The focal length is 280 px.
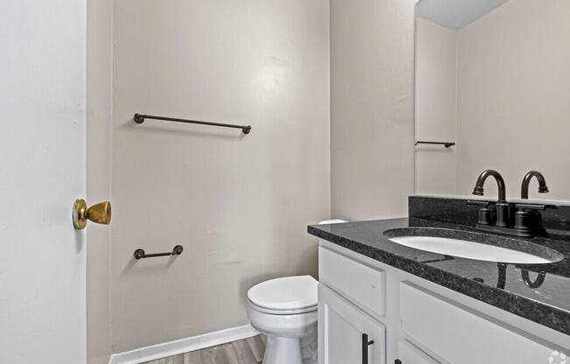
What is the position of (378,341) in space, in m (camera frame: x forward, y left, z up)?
(0.74, -0.25, -0.43)

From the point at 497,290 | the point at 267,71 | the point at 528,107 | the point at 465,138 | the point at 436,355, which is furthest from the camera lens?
the point at 267,71

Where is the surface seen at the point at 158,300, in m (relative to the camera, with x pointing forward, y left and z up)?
(1.57, 0.71, -0.67)

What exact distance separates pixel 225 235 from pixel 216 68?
1.03 metres

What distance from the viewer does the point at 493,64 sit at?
1.02 m

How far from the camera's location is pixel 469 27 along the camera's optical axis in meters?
1.10

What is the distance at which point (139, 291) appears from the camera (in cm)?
153

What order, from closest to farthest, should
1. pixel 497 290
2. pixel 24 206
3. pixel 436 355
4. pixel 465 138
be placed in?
1. pixel 24 206
2. pixel 497 290
3. pixel 436 355
4. pixel 465 138

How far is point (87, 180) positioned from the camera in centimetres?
105

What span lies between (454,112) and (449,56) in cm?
25

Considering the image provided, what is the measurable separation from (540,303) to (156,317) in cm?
170

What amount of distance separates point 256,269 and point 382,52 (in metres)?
1.50

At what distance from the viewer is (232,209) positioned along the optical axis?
5.75ft

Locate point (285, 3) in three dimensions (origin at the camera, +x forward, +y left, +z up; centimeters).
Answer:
(191, 0, 123)

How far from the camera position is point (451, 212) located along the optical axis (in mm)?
1139

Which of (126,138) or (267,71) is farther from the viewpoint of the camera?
(267,71)

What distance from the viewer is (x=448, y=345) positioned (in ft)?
1.81

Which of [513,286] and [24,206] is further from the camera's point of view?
[513,286]

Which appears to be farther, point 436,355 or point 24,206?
point 436,355

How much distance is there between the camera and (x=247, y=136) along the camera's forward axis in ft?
5.89

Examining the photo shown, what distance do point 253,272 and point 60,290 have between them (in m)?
1.44

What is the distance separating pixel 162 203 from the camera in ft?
5.18

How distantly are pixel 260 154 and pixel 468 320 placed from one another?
1.48 metres
